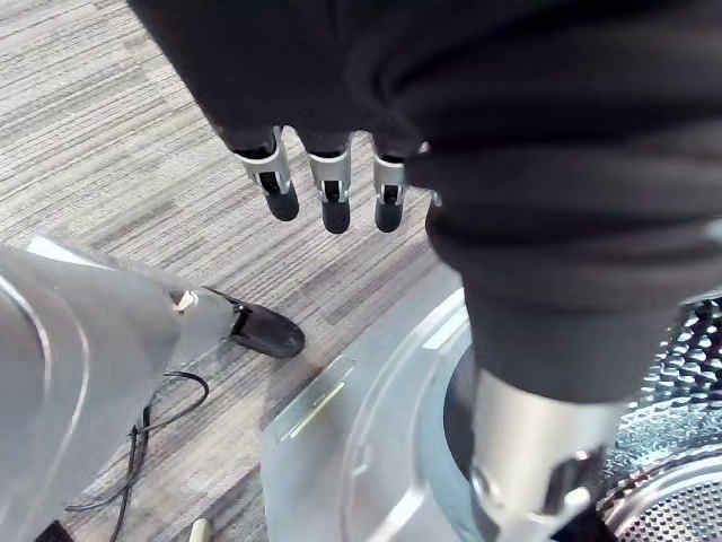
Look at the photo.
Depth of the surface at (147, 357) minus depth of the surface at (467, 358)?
-15.0 cm.
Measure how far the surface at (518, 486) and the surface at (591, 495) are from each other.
2.0 cm.
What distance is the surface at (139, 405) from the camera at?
19.9 cm.
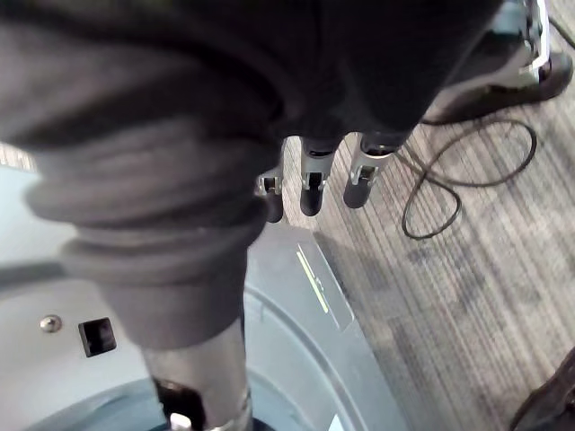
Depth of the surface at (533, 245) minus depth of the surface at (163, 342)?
33.8 cm.
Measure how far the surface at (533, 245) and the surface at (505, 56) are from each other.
36.3 cm.
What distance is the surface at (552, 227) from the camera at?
39.7 cm.
